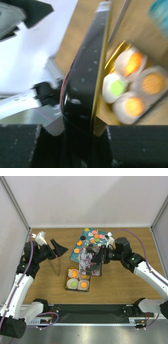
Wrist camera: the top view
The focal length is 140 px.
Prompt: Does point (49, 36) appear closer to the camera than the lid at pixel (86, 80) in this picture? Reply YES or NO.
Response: NO

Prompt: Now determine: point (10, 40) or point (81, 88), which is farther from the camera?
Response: point (10, 40)

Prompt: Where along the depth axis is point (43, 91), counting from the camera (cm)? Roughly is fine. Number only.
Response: 49

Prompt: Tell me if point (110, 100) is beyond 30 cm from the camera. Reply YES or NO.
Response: YES

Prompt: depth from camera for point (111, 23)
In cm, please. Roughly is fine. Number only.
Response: 43

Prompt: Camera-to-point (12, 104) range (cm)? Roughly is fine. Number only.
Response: 49

